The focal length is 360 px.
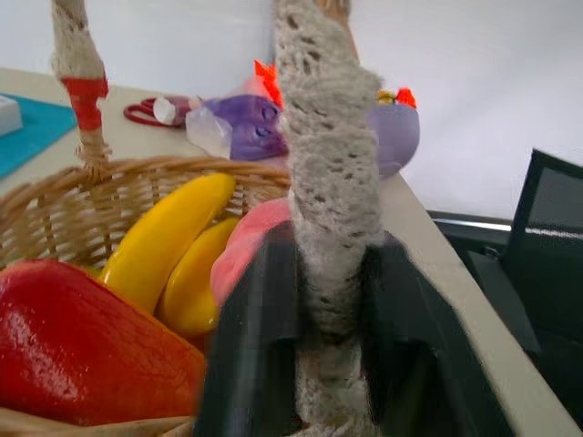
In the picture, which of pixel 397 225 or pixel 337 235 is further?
pixel 397 225

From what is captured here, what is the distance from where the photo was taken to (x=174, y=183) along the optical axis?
249 millimetres

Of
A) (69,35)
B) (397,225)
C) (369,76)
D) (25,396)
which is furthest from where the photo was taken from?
(397,225)

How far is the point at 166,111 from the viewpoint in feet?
1.606

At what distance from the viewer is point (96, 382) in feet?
0.362

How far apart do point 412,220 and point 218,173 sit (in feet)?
0.883

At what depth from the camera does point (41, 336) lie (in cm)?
11.0

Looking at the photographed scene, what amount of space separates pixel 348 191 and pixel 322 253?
0.041 feet

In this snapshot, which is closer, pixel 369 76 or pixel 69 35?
pixel 369 76

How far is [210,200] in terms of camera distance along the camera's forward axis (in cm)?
22.2

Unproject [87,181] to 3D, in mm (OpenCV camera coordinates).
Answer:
(-123, -23, 220)

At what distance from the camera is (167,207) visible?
20.9 cm

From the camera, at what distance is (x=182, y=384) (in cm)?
12.6

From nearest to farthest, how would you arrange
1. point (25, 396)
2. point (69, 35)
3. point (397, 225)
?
point (25, 396) → point (69, 35) → point (397, 225)

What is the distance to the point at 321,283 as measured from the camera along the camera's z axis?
0.226 feet

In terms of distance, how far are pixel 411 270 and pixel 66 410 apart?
0.104 metres

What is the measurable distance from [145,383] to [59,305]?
39 millimetres

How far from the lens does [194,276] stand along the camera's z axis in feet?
0.659

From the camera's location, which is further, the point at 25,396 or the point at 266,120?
the point at 266,120

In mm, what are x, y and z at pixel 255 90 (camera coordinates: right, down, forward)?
(-43, -174, 489)

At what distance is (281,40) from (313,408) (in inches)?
3.05

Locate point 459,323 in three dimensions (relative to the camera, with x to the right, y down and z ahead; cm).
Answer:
(3.0, 1.8, 6.2)
